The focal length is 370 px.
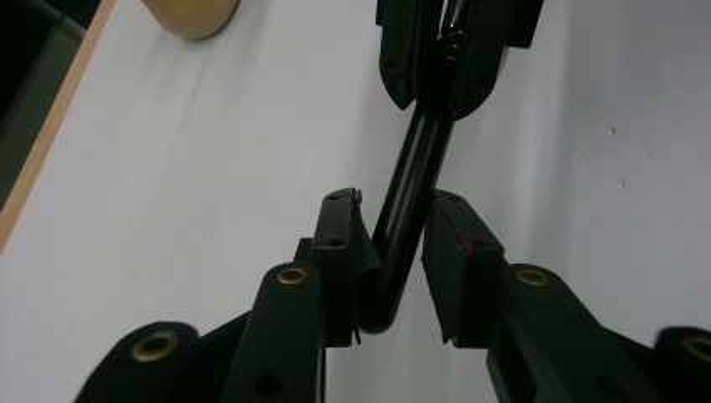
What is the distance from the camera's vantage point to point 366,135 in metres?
0.19

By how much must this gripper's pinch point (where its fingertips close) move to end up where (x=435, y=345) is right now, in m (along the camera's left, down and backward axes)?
(-0.021, 0.049, -0.029)

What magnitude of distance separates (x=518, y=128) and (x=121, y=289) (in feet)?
0.82

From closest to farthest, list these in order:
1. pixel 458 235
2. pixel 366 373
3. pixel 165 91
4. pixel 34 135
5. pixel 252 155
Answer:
pixel 458 235 < pixel 366 373 < pixel 252 155 < pixel 165 91 < pixel 34 135

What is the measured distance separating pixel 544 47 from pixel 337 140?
109mm

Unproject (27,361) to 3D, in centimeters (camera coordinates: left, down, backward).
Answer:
(22.4, 10.9, -24.7)

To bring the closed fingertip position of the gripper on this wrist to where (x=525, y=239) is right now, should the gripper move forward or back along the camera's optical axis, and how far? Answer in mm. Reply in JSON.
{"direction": "forward", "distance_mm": 29}

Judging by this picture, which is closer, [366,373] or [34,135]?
[366,373]

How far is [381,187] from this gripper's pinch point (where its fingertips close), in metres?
0.07

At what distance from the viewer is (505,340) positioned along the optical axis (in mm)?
65

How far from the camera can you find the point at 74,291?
9.94 inches

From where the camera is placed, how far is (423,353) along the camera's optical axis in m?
0.14

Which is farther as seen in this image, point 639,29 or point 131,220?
point 131,220

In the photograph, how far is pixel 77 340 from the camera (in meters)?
0.23

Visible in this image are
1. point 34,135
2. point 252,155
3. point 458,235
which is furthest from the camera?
point 34,135

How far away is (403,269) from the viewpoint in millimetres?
83

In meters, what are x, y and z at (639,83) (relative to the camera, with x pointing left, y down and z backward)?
(-0.114, -0.048, -0.145)

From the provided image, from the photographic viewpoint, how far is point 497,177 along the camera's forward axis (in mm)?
156

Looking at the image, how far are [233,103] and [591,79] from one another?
206mm

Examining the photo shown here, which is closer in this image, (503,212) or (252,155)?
(503,212)

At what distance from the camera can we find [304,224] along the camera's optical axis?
0.19 meters

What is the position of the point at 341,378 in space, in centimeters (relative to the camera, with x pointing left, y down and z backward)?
(0.6, 7.5, -15.4)

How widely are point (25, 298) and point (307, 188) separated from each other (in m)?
0.25

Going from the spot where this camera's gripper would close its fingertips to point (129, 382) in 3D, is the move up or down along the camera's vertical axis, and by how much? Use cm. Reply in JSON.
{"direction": "down", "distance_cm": 1.7}

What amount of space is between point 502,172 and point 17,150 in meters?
1.75

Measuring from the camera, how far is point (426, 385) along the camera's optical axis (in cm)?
13.9

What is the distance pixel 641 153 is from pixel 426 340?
10.8 centimetres
